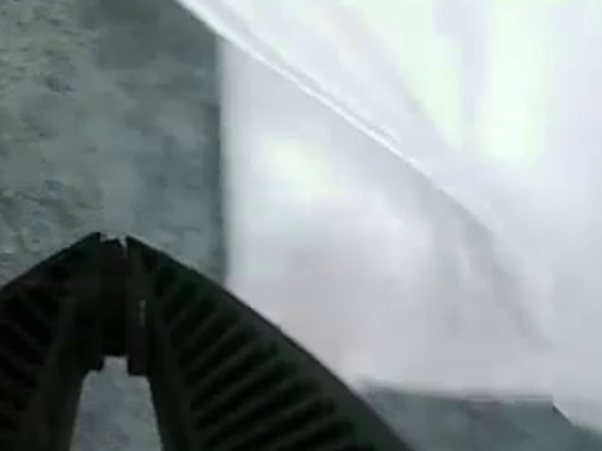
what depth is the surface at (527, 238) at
I'd estimate 19.9 cm.

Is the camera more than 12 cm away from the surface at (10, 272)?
yes

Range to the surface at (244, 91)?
Depth: 17.8 cm.

